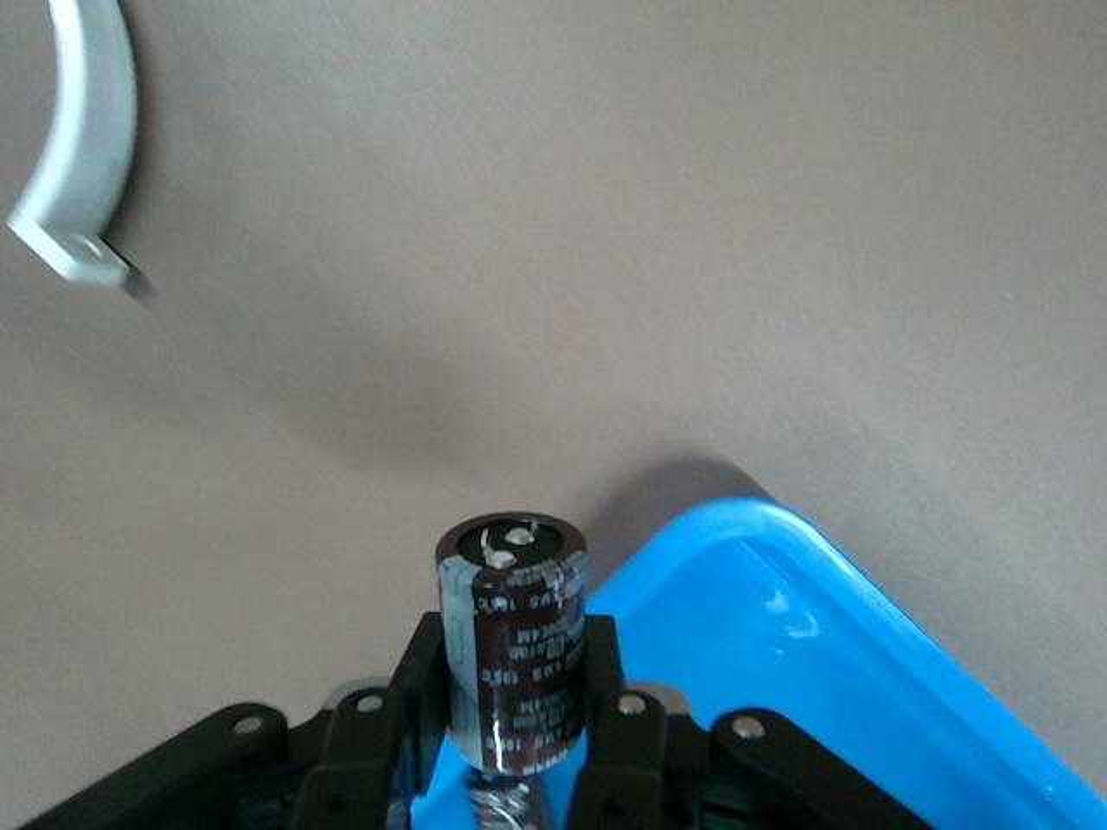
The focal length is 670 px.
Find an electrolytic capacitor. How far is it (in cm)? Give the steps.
Position in the image: (514, 632)
Edges: (509, 512), (523, 776)
Size in the image = sqrt((523 - 509)**2 + (776 - 512)**2) = 264 px
True size ~ 5.3 cm
Depth = focal length * true size / size in the image = 670 * 5.3 / 264 = 13.5 cm
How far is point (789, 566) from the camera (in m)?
0.24
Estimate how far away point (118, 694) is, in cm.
28.1
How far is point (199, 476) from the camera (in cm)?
26.0
